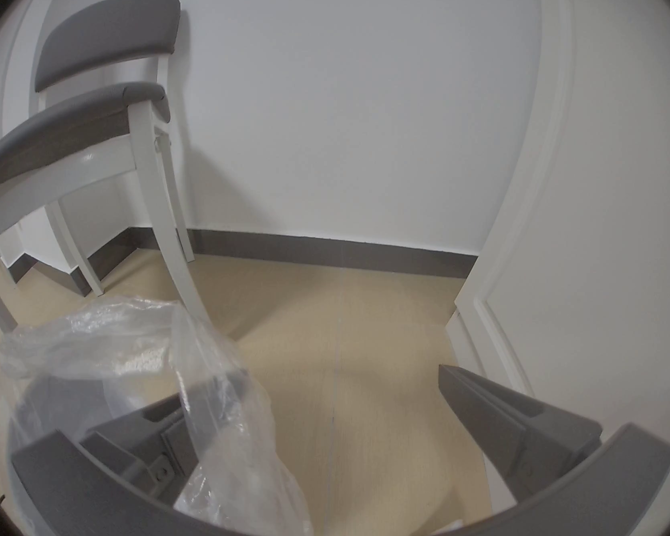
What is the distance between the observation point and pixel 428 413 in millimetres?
301

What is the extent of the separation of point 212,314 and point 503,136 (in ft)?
2.710

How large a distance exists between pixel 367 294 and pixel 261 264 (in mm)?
324

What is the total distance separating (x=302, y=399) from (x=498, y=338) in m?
0.338

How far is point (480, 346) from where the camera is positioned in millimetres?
300

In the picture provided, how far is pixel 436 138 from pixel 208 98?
54.9cm

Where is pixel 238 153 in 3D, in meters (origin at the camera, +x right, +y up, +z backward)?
(-0.240, 0.281, -0.445)

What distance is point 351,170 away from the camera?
0.460m

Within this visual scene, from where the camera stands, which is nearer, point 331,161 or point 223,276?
point 331,161

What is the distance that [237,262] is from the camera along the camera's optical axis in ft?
1.972

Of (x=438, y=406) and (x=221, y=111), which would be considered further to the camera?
(x=221, y=111)

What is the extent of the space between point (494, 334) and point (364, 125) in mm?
480

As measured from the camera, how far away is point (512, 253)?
0.828 ft

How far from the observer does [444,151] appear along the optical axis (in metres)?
0.410

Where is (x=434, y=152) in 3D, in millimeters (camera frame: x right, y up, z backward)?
(232, 271, -415)

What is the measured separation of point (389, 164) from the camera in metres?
0.444

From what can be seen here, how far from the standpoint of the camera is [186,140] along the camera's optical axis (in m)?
0.420

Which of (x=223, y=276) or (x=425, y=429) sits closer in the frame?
(x=425, y=429)

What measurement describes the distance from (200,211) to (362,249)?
0.493 meters

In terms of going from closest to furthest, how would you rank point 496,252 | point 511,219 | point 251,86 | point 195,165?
point 511,219 < point 496,252 < point 251,86 < point 195,165

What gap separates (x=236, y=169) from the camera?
47.0cm

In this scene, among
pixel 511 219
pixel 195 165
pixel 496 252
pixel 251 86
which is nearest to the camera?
pixel 511 219

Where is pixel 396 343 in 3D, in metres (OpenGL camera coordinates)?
(0.133, -0.164, -0.423)
